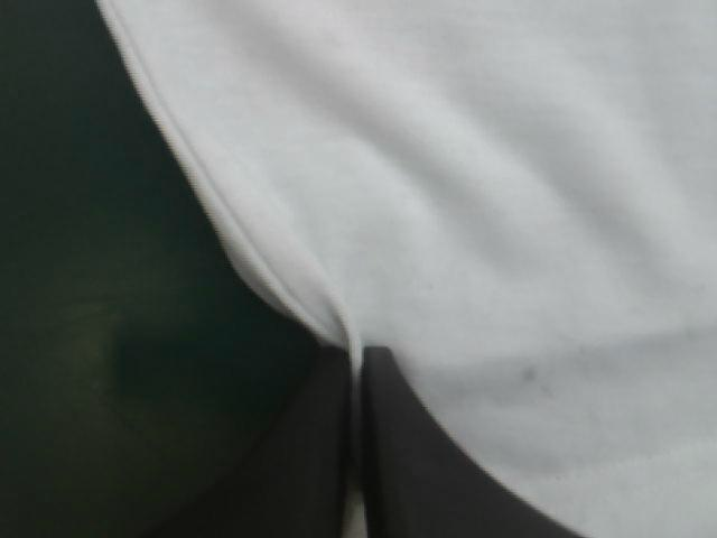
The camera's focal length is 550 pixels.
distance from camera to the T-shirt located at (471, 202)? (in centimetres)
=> Depth: 11.6 cm.
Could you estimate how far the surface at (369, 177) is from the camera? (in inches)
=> The surface at (369, 177) sits about 4.6 in away.
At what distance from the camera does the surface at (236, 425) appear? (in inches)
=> 4.5 in from the camera.
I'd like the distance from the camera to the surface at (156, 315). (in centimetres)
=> Maybe 11.2 cm.
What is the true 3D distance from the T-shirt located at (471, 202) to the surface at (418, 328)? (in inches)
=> Looks like 1.1 in.
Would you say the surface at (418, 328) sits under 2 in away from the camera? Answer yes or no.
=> no
